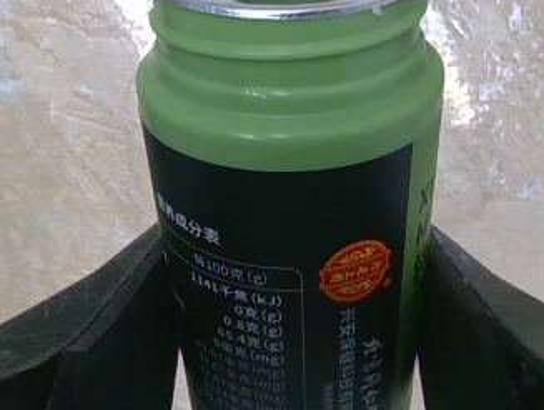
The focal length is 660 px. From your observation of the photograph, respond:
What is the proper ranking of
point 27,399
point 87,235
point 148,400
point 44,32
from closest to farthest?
point 27,399 < point 148,400 < point 44,32 < point 87,235

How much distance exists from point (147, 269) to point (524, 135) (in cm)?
18.5

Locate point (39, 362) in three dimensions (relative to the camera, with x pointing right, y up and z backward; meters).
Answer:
(-0.025, -0.017, -0.072)

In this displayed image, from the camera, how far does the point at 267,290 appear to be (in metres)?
0.104

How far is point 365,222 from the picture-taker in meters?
0.098

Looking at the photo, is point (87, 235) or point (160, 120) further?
point (87, 235)

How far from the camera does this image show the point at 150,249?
0.124m

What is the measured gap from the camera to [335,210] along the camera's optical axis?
0.095 m

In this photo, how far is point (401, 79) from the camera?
91 mm

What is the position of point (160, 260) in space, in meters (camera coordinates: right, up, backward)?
(-0.020, -0.010, -0.120)

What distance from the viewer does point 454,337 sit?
0.347 ft

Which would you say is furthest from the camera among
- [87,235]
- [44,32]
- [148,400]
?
[87,235]

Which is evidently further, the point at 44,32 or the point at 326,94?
the point at 44,32

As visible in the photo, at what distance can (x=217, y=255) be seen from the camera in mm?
103

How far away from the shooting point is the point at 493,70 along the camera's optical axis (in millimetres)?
241

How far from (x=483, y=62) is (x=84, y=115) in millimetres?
155

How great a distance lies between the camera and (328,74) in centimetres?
8.6

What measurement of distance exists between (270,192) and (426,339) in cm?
5.8

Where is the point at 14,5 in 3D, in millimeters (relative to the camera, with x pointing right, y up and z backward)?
(-96, 74, -242)

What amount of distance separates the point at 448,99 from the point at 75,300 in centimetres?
18.4

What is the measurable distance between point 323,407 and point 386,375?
0.043 ft

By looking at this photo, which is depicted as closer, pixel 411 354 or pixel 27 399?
pixel 27 399
